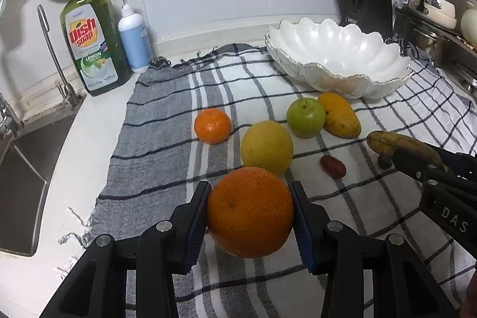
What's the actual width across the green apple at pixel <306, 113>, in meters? approx. 0.047 m
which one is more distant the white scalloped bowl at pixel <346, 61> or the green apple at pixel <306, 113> the white scalloped bowl
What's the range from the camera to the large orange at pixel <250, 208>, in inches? approx. 3.5 in
